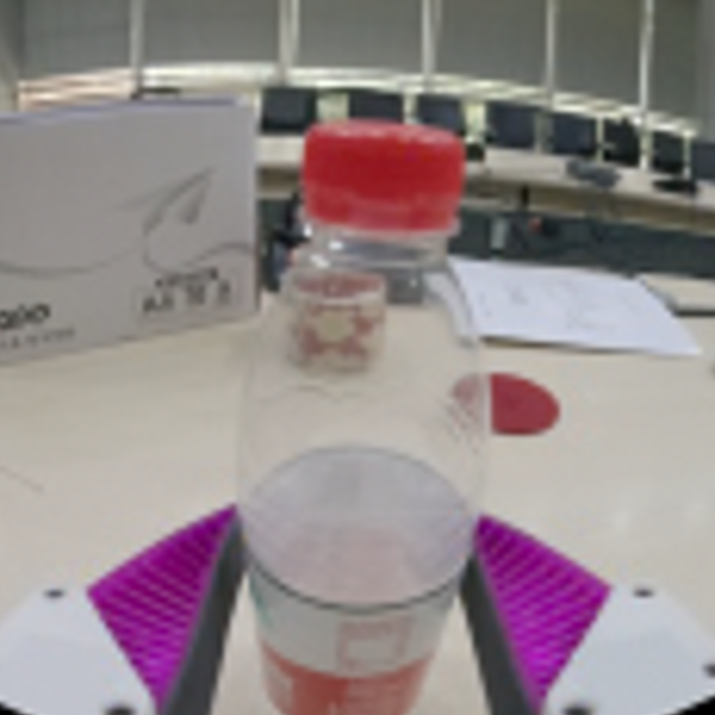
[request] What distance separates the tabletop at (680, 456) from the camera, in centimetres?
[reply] 36.9
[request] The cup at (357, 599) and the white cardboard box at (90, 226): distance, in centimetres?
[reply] 41.8
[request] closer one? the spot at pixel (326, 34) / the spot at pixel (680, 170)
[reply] spot at pixel (326, 34)
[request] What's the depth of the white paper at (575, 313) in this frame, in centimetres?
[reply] 59.5
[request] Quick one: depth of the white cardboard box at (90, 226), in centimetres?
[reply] 41.5
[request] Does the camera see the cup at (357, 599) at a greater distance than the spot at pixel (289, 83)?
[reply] no
